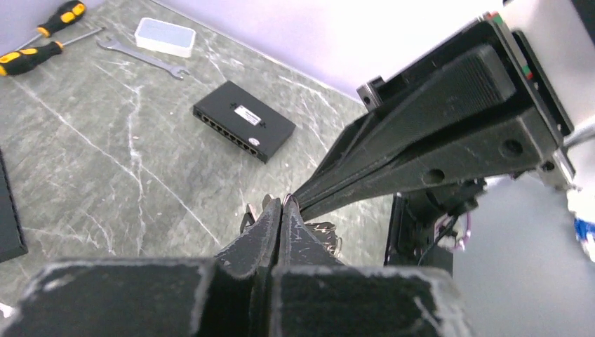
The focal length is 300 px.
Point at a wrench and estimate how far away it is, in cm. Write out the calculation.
Position in the image: (110, 45)
Edge pixels: (104, 40), (184, 73)
Apparent size = √((184 − 104)² + (73 − 40)²) = 87 px
Real size ≈ 15.8 cm
Depth = focal length × real size ÷ apparent size = 300 × 15.8 ÷ 87 = 54.5 cm
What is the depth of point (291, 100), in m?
0.644
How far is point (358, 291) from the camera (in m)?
0.032
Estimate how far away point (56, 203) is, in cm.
39.2
